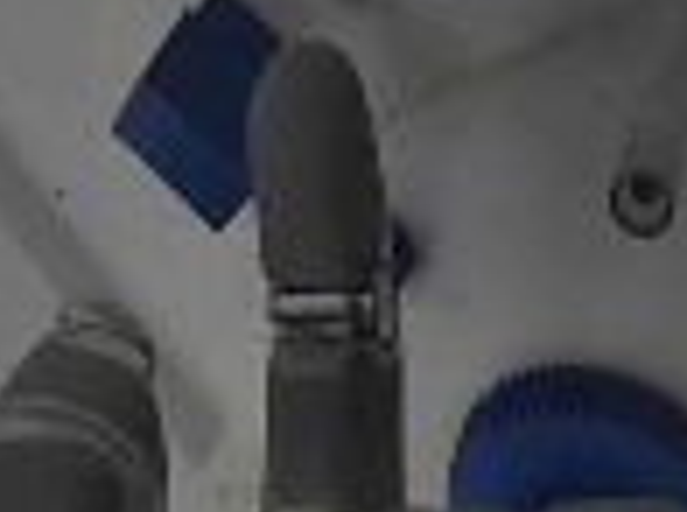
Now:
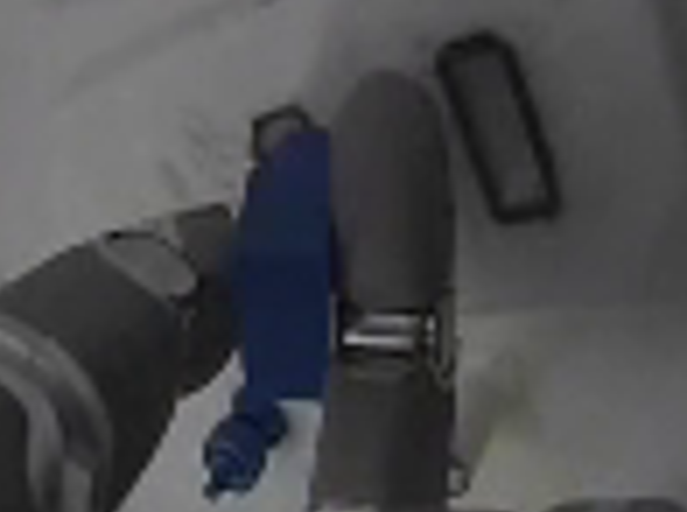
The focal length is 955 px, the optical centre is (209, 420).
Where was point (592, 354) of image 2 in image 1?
out of view
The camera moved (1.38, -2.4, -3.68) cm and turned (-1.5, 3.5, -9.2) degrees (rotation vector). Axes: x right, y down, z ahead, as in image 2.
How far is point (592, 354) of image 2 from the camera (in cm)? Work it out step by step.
Match in image 1: out of view, so can't triangulate
Depth by eye ≈ 14.6 cm
